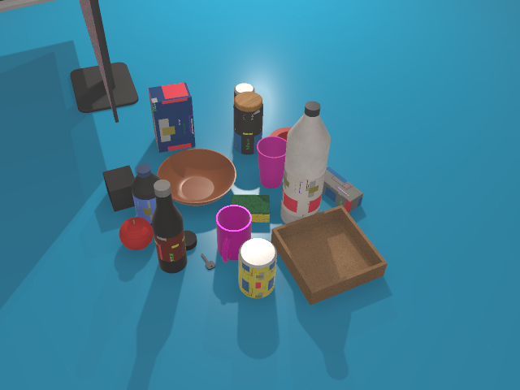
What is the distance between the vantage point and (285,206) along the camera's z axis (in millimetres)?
1183

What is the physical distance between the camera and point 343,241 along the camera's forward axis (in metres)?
1.182

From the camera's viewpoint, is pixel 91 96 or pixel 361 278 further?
pixel 91 96

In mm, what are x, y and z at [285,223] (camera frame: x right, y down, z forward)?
(59, 64, 1217)

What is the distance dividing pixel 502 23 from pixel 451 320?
4.301ft

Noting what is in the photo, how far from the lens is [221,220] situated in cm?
113.3

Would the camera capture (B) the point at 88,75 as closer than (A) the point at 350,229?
No

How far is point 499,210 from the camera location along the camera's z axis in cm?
126.6

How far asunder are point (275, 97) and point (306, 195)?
515 mm

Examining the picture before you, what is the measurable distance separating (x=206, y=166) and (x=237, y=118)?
0.468 feet

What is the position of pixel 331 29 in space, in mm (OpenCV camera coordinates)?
(247, -574, 1844)

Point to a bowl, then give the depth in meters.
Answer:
(197, 175), 1.312 meters

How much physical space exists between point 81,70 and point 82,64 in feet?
0.161

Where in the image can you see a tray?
(327, 253)

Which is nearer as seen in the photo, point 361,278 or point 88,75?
point 361,278

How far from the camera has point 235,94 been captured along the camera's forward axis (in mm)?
1352

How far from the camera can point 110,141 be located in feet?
4.588

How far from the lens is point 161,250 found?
1.063 metres

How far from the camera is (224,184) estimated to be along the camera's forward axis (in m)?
1.279
